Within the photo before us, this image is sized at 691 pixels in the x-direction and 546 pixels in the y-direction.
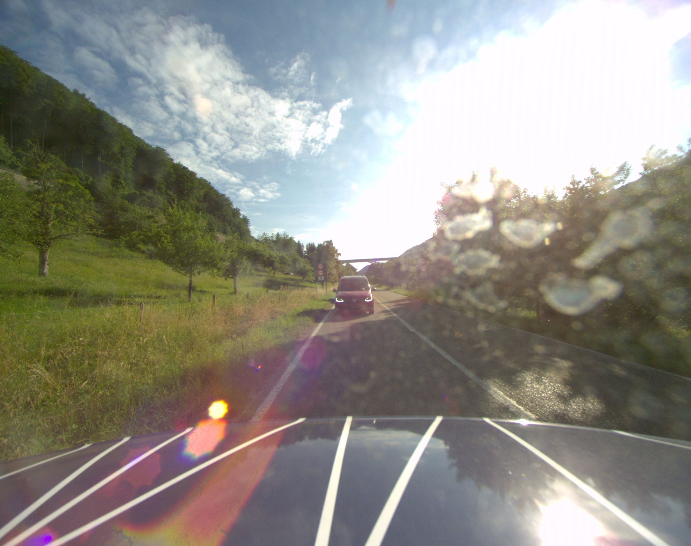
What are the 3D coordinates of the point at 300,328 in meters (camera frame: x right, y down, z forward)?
(-1.52, 1.91, 8.98)

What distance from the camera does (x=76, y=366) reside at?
4.15 metres

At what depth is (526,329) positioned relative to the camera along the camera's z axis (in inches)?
301

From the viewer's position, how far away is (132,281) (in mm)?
20453

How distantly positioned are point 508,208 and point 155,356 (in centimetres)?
1805

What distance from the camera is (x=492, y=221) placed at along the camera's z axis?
49.3 ft

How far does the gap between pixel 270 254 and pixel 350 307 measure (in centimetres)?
4007

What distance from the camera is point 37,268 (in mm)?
17164

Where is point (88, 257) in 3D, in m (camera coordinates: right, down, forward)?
(-24.72, -1.44, 26.28)

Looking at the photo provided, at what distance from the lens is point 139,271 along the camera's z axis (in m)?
24.0

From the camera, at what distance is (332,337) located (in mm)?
7915

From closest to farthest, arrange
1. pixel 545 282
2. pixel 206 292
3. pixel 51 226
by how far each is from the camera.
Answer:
pixel 545 282, pixel 51 226, pixel 206 292

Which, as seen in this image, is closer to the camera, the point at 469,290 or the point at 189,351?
the point at 189,351

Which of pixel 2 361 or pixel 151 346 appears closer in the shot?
pixel 2 361

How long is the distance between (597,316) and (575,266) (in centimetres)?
190

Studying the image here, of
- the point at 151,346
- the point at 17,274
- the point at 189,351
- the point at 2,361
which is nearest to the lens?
the point at 2,361

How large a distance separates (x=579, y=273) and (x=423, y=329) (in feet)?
16.4

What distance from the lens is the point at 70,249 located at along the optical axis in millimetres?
29844

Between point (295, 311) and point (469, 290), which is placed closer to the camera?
point (295, 311)

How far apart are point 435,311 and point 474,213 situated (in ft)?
18.4

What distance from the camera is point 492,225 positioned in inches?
540

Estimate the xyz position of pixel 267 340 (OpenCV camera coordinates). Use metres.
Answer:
(-2.07, 1.82, 7.09)

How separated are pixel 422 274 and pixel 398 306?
8.46 m
